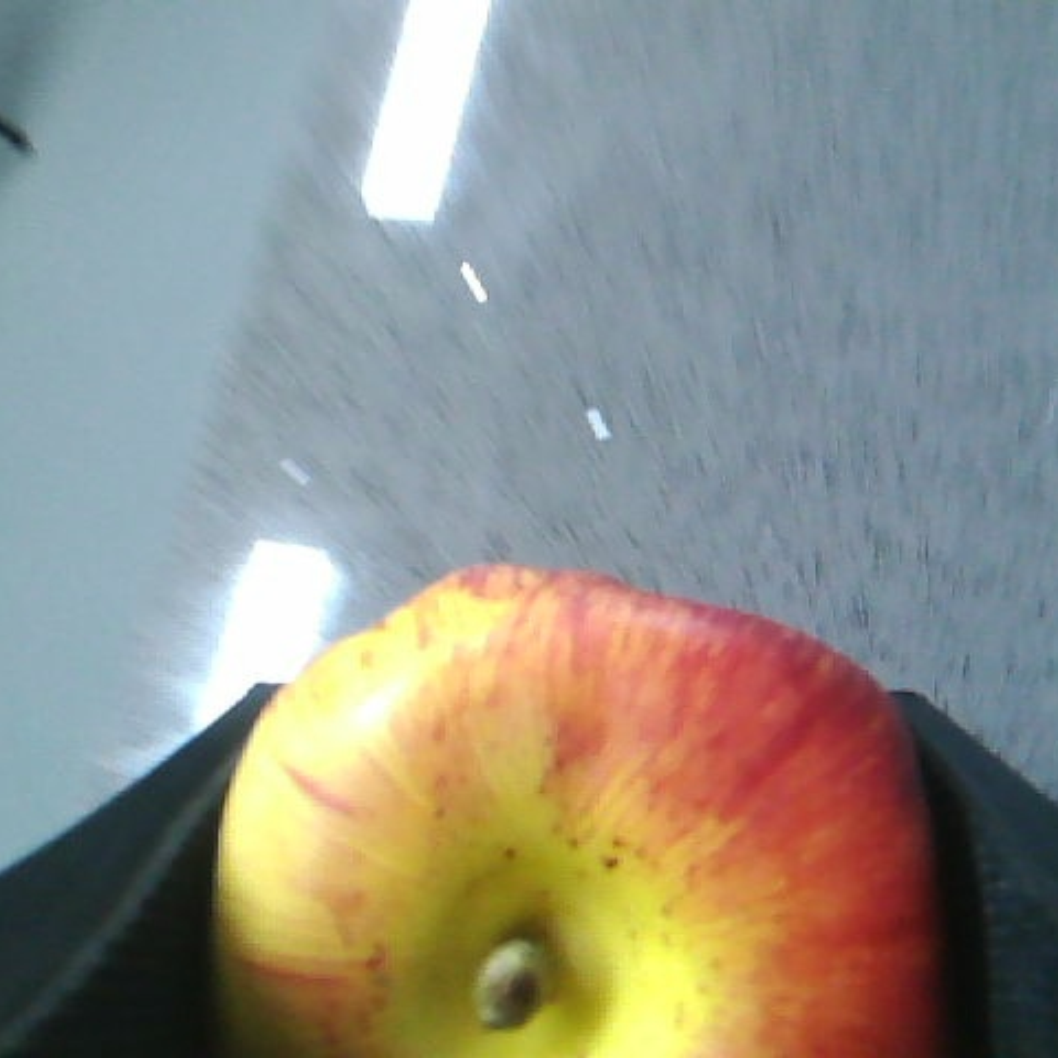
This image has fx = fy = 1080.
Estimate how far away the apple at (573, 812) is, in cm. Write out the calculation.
Physical size ~ 5.7 cm
Opposite edges: (225, 812), (926, 812)
Size in the image = 926 - 225 = 701 px
Distance = focal length * physical size / size in the image = 1080 * 5.7 / 701 = 8.8 cm
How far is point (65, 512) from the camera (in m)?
1.40
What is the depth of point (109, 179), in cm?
162.0
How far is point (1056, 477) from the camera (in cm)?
32.9
